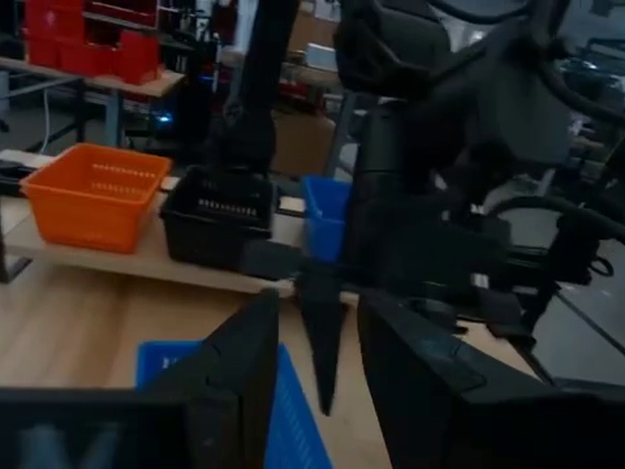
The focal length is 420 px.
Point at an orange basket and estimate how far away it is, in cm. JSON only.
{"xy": [70, 202], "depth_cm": 39.2}
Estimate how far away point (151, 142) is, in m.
3.402
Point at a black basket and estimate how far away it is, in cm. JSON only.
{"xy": [219, 209], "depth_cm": 56.4}
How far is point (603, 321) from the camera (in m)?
2.631
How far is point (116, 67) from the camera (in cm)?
192.3
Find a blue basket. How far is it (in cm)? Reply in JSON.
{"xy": [297, 431], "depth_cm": 28.5}
